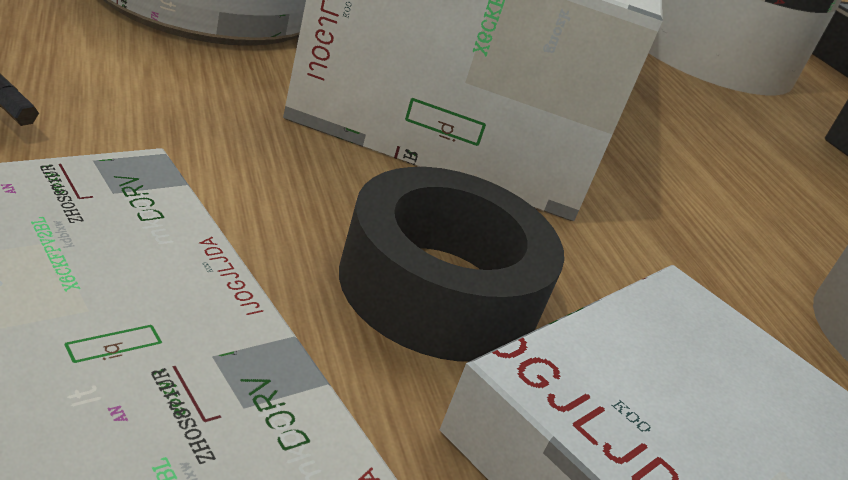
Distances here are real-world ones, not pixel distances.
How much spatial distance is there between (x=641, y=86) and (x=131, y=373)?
0.281 meters

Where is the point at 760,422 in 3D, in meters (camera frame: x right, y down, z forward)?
(0.066, 0.036, 0.170)

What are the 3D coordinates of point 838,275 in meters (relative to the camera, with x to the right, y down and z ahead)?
(0.115, 0.010, 0.243)

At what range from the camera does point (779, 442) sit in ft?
0.548

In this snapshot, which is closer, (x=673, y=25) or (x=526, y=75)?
(x=526, y=75)

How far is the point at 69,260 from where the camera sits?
144 mm

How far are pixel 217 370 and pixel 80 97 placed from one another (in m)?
0.137

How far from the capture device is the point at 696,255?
0.259 m

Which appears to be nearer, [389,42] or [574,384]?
[574,384]

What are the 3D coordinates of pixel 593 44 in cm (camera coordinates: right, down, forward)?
(4.4, -5.1, 22.7)

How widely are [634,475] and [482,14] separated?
0.423 ft

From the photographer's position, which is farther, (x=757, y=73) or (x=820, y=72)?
(x=820, y=72)

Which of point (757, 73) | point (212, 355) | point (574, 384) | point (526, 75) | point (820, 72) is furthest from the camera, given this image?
point (820, 72)

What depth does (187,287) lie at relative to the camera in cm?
14.6

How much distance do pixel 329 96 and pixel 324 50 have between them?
0.014 meters

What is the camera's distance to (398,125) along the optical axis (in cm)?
25.1

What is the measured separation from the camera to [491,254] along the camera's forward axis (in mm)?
219

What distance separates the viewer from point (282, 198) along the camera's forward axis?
225 mm

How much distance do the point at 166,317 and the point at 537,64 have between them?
132 millimetres

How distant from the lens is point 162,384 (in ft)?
0.419

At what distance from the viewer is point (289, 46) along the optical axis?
30.1 centimetres

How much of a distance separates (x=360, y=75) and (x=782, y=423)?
142mm

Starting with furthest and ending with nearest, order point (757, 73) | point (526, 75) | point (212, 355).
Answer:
1. point (757, 73)
2. point (526, 75)
3. point (212, 355)
